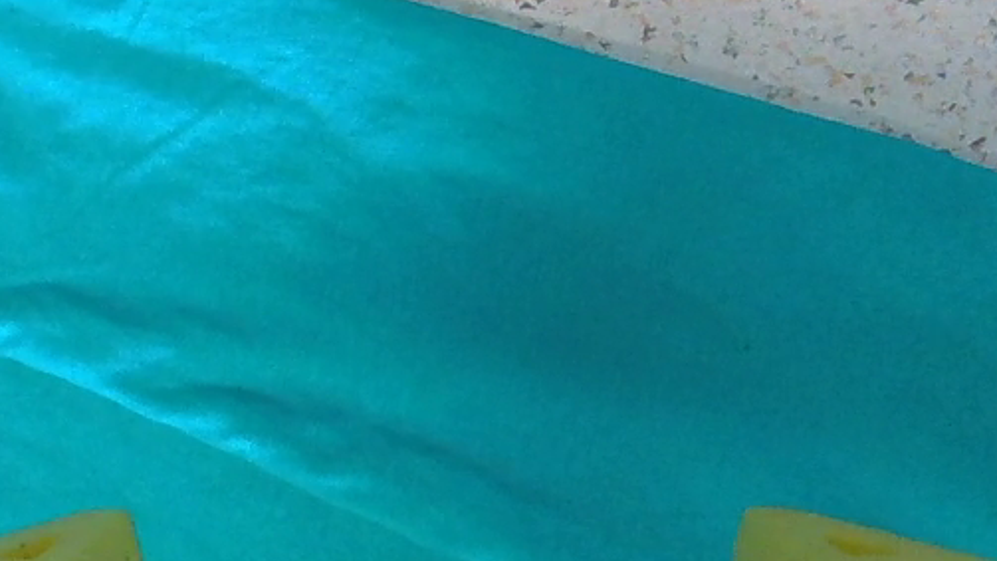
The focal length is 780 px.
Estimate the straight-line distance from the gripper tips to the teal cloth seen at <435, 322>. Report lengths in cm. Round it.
about 8 cm

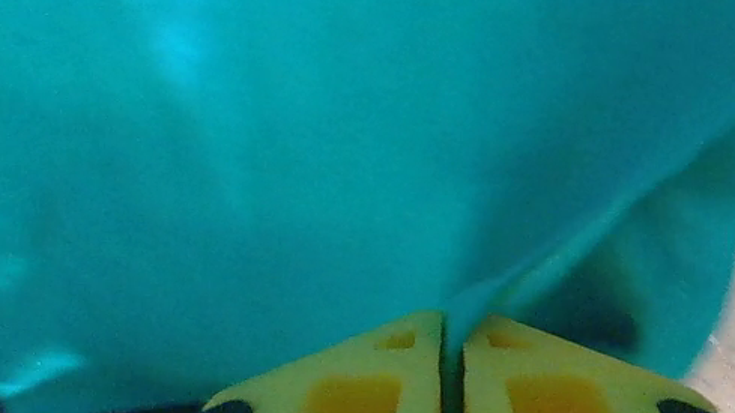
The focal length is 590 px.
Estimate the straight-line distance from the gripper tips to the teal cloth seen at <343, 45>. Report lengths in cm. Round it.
about 7 cm

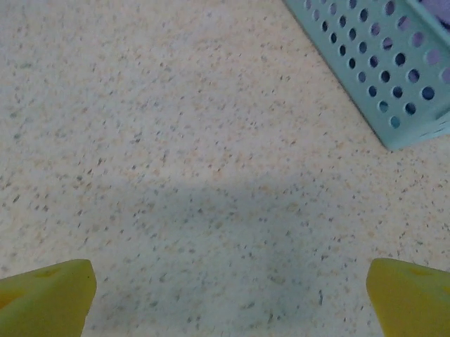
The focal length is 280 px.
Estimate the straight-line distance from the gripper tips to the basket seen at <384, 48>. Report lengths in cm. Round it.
about 19 cm

